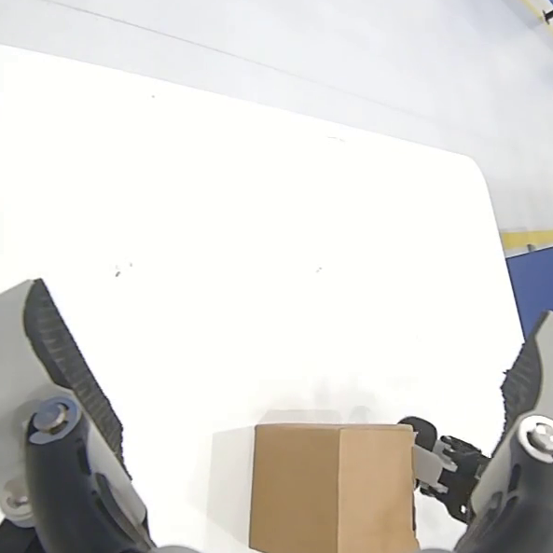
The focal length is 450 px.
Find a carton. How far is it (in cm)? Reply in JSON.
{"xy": [333, 498], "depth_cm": 25.9}
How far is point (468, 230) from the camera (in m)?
0.624
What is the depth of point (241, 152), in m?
0.356
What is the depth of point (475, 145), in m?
2.562
